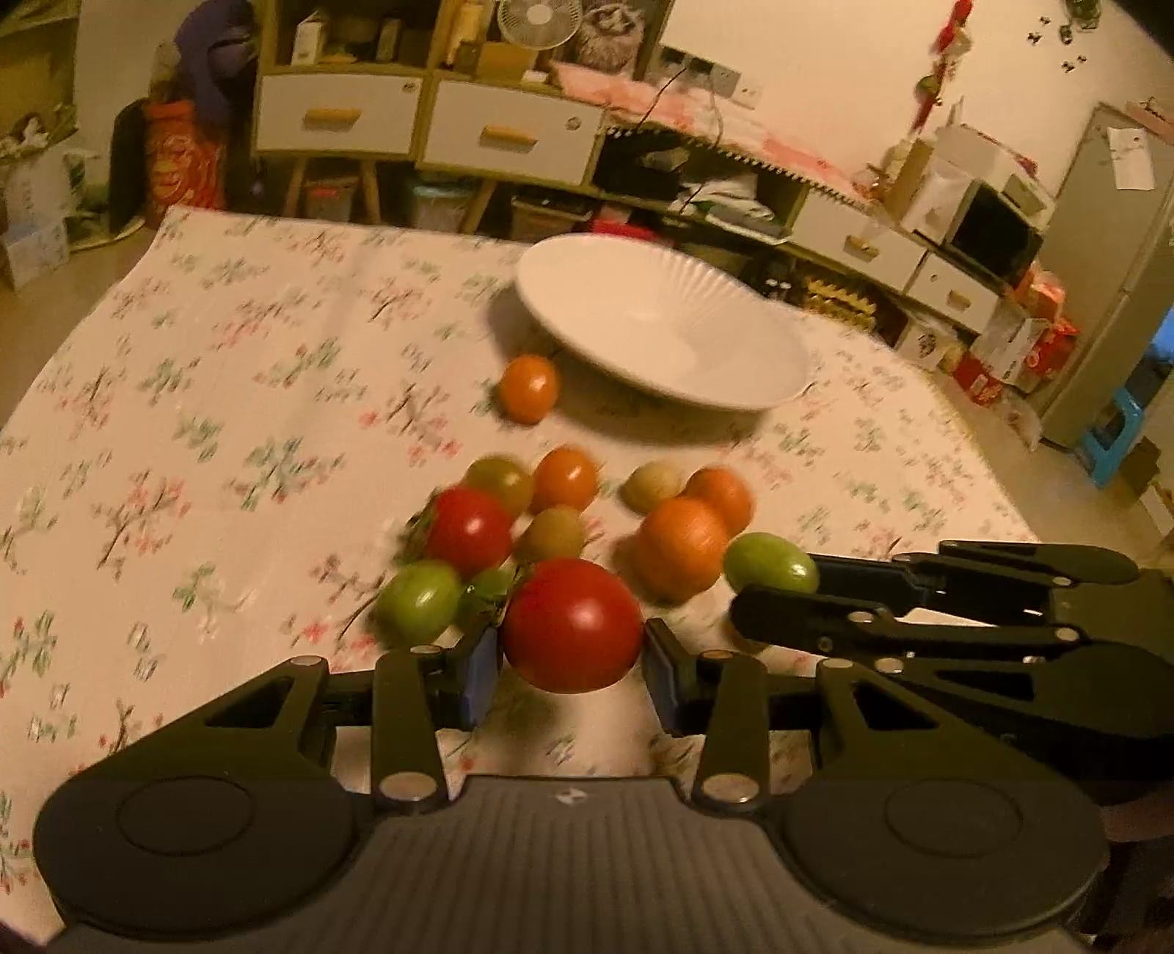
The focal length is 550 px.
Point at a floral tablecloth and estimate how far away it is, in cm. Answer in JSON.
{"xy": [221, 381], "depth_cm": 25.1}
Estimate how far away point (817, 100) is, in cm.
113.1
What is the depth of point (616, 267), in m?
0.40
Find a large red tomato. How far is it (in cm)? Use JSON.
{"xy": [573, 624], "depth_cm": 13.3}
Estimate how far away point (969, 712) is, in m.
0.09
